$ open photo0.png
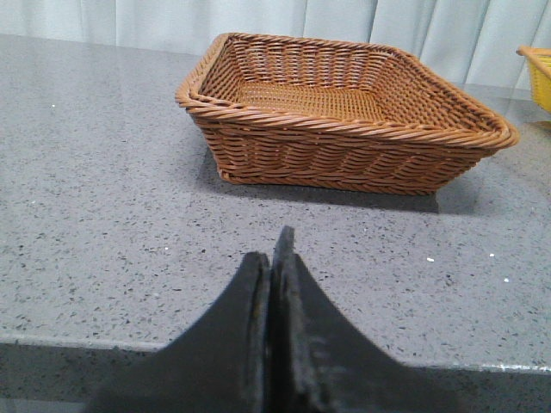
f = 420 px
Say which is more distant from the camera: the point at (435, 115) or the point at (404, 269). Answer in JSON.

{"value": "point at (435, 115)"}

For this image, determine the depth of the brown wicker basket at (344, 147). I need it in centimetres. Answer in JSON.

{"value_cm": 28.3}

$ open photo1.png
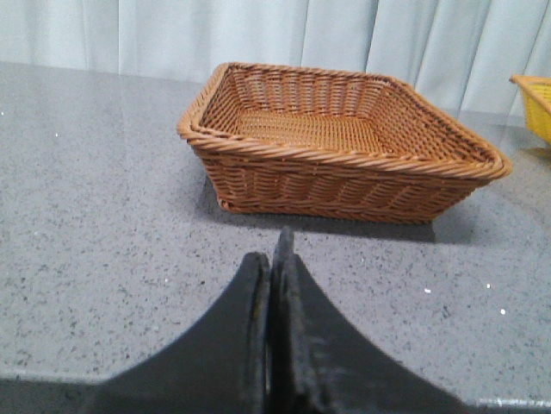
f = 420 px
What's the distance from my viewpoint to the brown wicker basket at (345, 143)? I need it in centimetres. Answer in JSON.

{"value_cm": 48.7}

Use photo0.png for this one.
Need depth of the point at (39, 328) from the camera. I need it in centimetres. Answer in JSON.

{"value_cm": 18.4}

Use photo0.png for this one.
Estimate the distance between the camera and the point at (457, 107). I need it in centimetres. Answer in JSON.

{"value_cm": 37.0}

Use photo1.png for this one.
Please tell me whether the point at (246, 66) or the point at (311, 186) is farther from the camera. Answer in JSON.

{"value": "point at (246, 66)"}

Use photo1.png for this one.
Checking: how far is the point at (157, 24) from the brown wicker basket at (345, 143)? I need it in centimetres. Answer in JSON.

{"value_cm": 41.9}

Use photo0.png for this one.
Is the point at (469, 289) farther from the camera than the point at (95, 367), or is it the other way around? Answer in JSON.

{"value": "point at (469, 289)"}

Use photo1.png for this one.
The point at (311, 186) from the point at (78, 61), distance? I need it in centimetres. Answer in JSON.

{"value_cm": 60.5}

